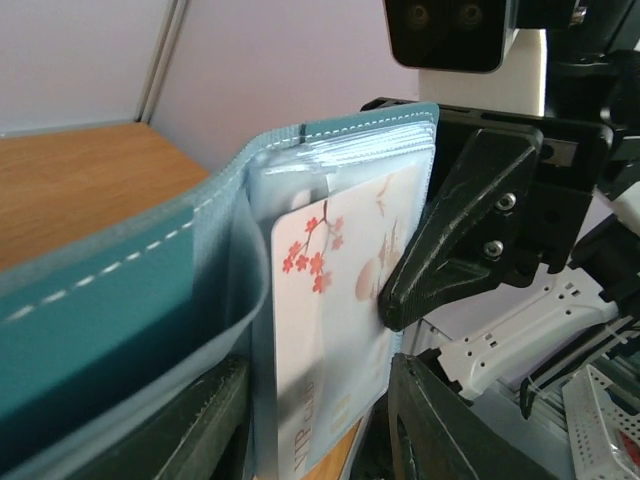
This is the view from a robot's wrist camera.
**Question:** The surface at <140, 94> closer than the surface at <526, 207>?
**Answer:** No

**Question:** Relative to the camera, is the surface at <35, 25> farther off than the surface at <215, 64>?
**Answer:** No

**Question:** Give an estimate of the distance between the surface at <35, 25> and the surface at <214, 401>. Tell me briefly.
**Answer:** About 73 centimetres.

